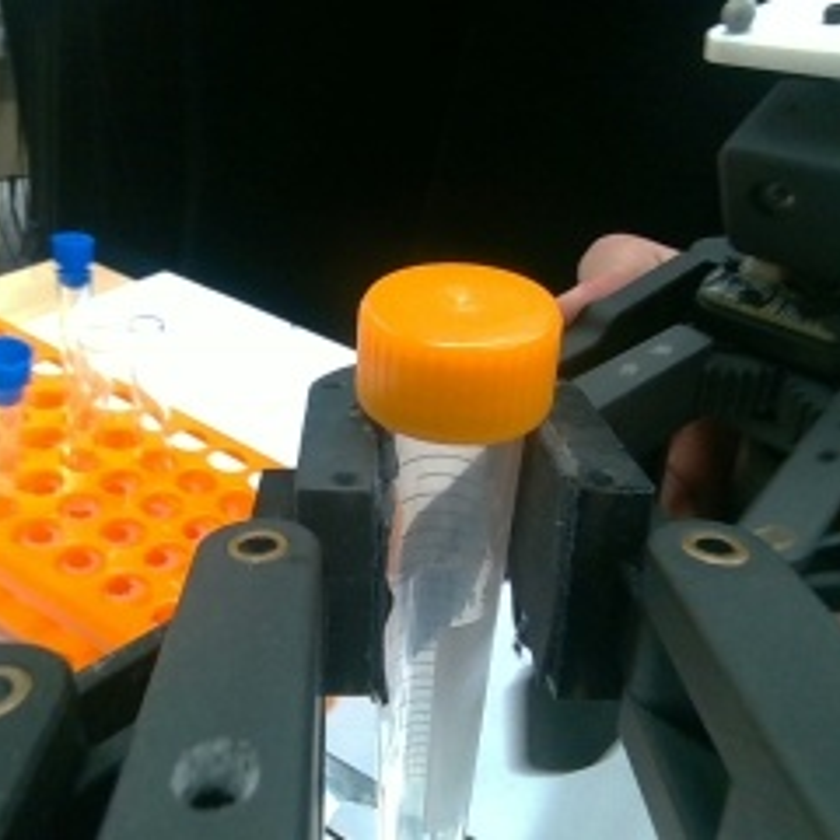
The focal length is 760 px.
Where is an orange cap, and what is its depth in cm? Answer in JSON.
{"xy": [460, 323], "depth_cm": 8.1}
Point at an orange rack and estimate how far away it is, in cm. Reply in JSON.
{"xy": [68, 565], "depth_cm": 28.3}
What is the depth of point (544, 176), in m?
1.006
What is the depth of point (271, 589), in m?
0.069
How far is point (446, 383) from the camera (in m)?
0.078
